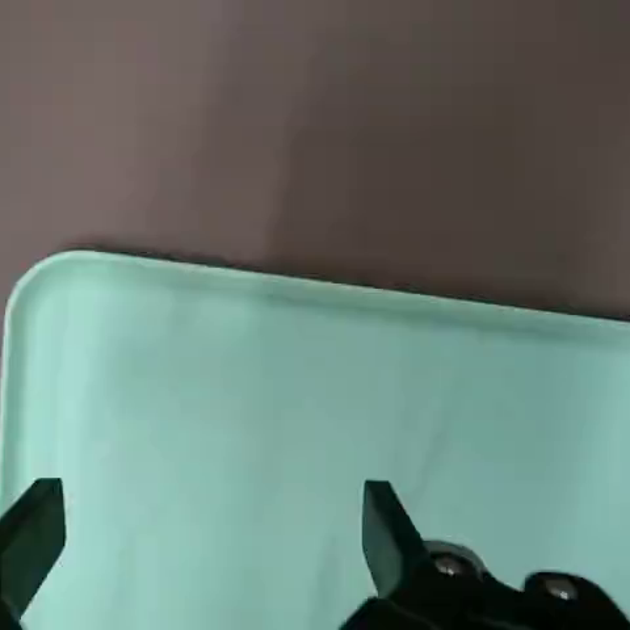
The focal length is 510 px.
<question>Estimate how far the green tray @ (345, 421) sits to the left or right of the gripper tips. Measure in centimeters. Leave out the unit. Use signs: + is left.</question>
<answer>-5.3</answer>
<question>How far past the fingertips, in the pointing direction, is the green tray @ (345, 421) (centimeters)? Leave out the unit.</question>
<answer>7.7</answer>
